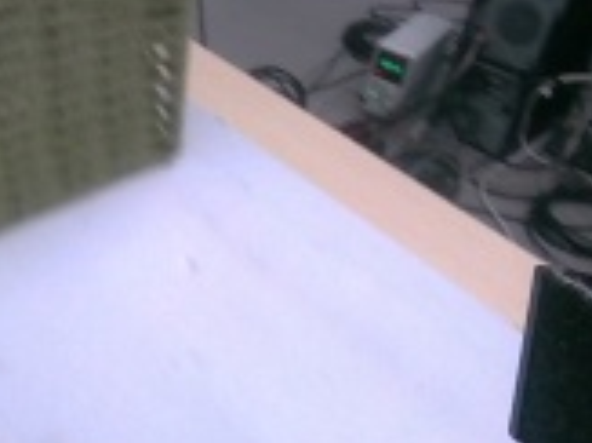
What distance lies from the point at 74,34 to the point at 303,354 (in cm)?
16.7

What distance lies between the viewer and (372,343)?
0.350 metres

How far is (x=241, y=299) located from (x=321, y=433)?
0.245ft

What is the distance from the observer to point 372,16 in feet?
7.035

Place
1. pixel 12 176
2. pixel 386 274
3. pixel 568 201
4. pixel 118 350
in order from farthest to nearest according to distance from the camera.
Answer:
pixel 568 201, pixel 386 274, pixel 12 176, pixel 118 350

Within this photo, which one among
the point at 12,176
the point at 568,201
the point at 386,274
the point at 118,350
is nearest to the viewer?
the point at 118,350

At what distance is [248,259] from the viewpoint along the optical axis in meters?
0.376

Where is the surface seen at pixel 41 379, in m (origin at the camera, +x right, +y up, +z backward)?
(-0.101, -0.063, -0.299)

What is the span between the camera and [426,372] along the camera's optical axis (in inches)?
13.48

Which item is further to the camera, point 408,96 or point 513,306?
point 408,96

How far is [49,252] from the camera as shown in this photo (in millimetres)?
354

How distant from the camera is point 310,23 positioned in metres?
2.103

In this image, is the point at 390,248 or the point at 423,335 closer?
the point at 423,335

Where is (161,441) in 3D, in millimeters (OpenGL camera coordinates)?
(-50, -83, -288)

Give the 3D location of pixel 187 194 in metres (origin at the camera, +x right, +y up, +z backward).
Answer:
(-0.057, 0.014, -0.406)

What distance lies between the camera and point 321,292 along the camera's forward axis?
367 mm

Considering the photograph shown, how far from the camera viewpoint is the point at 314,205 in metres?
0.417

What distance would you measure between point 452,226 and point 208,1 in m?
1.779

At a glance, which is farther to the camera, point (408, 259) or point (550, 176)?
point (550, 176)

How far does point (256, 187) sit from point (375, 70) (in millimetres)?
1308

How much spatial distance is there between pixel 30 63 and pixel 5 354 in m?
0.122

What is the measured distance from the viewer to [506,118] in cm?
163.8

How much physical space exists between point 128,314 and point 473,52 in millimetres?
1393
